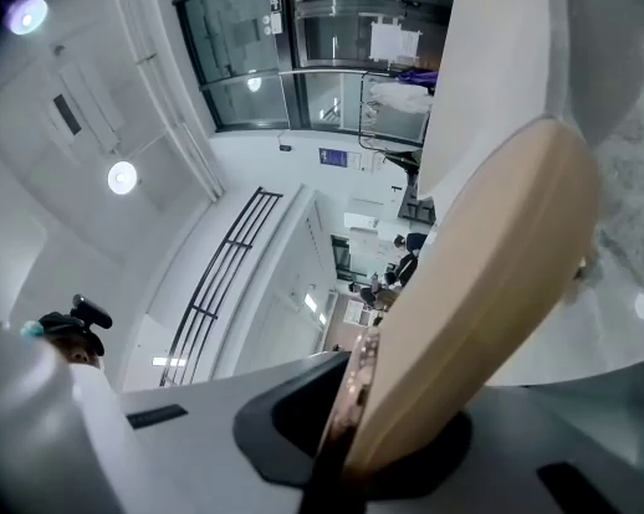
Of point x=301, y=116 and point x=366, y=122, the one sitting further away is point x=301, y=116.
